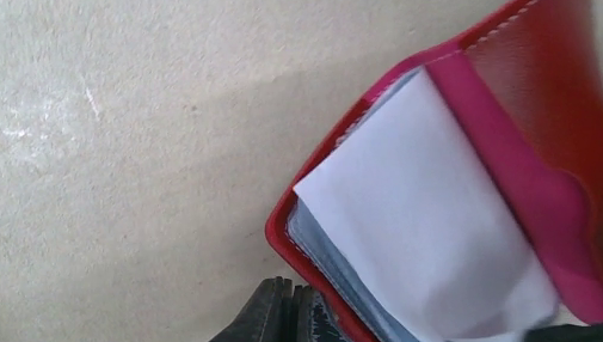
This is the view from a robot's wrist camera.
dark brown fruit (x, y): Dark brown fruit not visible.
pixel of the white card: (417, 217)
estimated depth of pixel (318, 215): 135 mm.
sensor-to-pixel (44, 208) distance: 152 mm.
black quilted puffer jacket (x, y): Not in the image.
